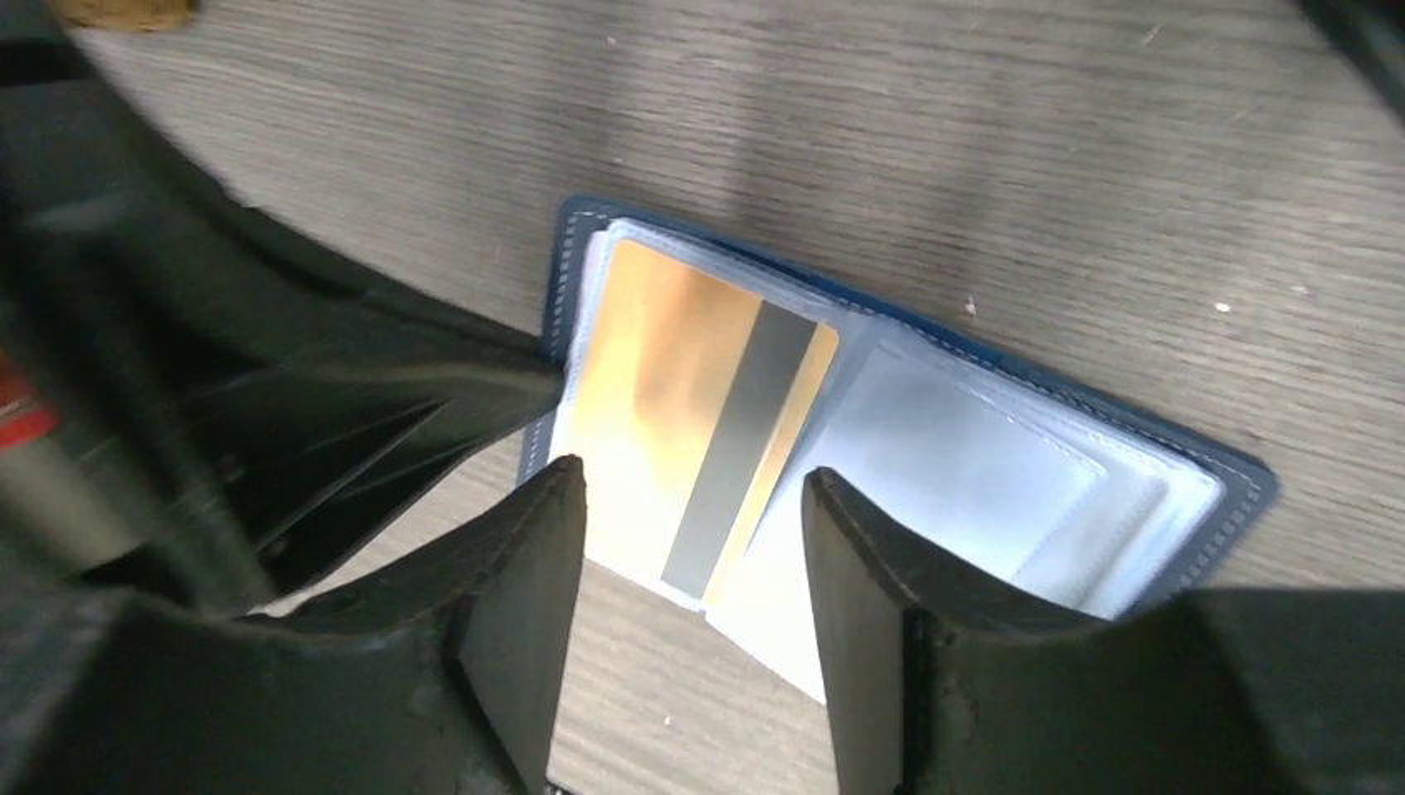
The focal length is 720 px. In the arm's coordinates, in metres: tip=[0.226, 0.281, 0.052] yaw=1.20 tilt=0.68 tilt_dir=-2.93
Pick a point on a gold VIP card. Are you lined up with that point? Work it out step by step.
Gold VIP card: at (704, 368)
Going straight down, the gripper lands at: (736, 440)
Gap right in the picture ≈ -0.008 m
Gap up in the picture ≈ 0.017 m
Picture right, in the arm's axes = (cos(yaw), sin(yaw)) = (cos(1.20), sin(1.20)) = (0.362, 0.932)
Picture up, in the arm's axes = (-sin(yaw), cos(yaw)) = (-0.932, 0.362)
Move = gap right × picture right + gap up × picture up = -0.008 × (0.362, 0.932) + 0.017 × (-0.932, 0.362) = (-0.019, -0.001) m
New position = tip + move = (0.226, 0.281) + (-0.019, -0.001) = (0.207, 0.280) m
Distance to move = √((-0.019)² + (-0.001)²) = 0.019 m
Lined up (within 0.02 m)? 0.019 < 0.02, so yes
